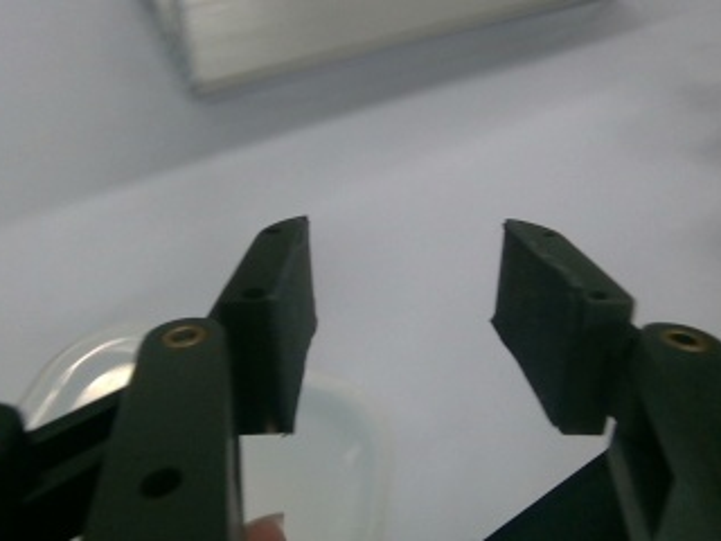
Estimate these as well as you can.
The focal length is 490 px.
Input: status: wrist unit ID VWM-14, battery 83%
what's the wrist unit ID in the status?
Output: VWM-14
Input: Say whether pixel x=323, y=59 is located less than 48 centimetres from the camera that shot this.
Output: Yes.
Input: Could you estimate how far the container seen at x=348, y=451 is from the camera (centimetres)?
Output: 23.4 centimetres.
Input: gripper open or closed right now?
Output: It's open
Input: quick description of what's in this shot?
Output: Two dark gripper jaws over a whitish surface, with a clear plastic item at lower left, a fingertip at the bottom edge and part of a pale, box-like object at the top.
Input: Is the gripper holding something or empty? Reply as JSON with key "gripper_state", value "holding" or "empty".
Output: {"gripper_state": "empty"}
